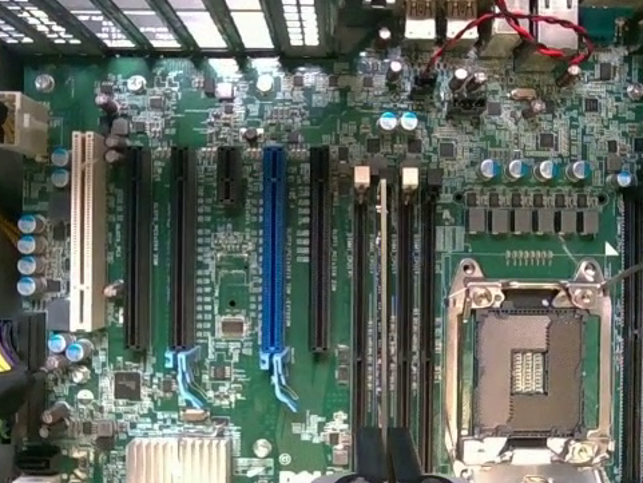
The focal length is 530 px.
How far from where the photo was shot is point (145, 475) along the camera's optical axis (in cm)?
23.3

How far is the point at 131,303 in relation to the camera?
0.233 metres

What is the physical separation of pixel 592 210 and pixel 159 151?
198 millimetres

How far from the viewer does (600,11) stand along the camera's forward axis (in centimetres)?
22.5

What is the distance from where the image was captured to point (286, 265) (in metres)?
0.240

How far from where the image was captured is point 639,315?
0.757 ft

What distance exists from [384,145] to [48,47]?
0.154 m

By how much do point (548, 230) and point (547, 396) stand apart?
76 mm

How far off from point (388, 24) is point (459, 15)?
0.032 meters

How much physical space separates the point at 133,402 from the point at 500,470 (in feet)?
0.551

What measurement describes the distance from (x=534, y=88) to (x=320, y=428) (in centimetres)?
18.4

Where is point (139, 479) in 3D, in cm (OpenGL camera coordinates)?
(-8.1, -10.6, -23.4)

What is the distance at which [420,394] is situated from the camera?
0.236 m

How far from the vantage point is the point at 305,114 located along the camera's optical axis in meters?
0.241

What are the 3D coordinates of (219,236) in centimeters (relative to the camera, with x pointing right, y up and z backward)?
(-4.6, 0.2, -24.1)

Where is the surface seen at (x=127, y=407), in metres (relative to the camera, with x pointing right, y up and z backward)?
(-0.088, -0.075, -0.241)

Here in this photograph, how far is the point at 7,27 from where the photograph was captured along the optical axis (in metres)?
0.215

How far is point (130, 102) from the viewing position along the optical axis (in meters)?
0.243
